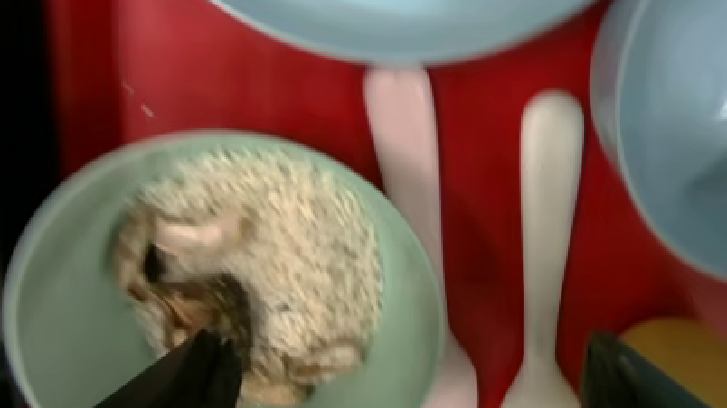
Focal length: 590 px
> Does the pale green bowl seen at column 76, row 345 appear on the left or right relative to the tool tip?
Going by the photo, left.
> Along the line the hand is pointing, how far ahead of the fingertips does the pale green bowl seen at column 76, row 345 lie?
Approximately 0.062m.
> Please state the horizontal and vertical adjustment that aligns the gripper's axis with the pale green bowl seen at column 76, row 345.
It's 0.100m left and 0.058m down.
